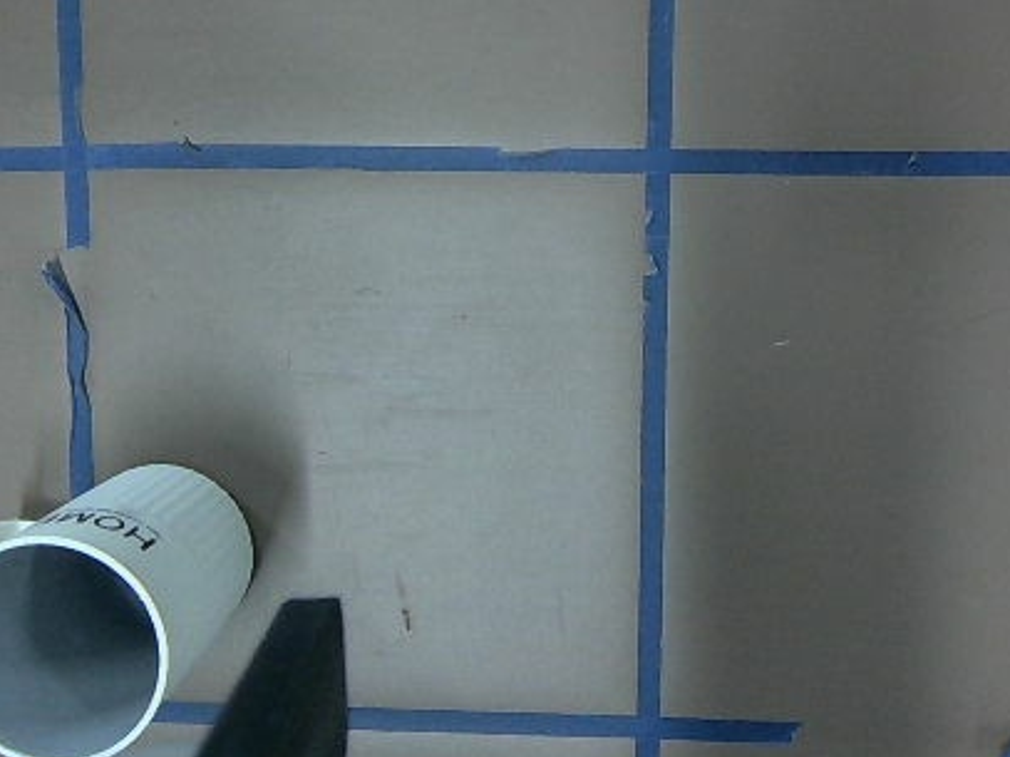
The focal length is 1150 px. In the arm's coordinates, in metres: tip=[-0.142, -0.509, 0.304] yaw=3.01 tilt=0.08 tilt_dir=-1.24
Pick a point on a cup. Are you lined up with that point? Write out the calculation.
Cup: pixel (63, 621)
Going straight down, the gripper lands at: (663, 327)
Error right in the image ≈ -0.235 m
Error up in the image ≈ -0.106 m
Image right, in the arm's axes = (cos(yaw), sin(yaw)) = (cos(3.01), sin(3.01)) = (-0.991, 0.131)
Image up, in the arm's axes = (-sin(yaw), cos(yaw)) = (-0.131, -0.991)
Move = error right × image right + error up × image up = -0.235 × (-0.991, 0.131) + (-0.106) × (-0.131, -0.991) = (0.247, 0.074) m
Goal = tip + move = (-0.142, -0.509) + (0.247, 0.074) = (0.105, -0.435) m
Length of the move = √(0.247² + 0.074²) = 0.258 m
Lined up (within 0.02 m)? 0.258 ≥ 0.02, so no
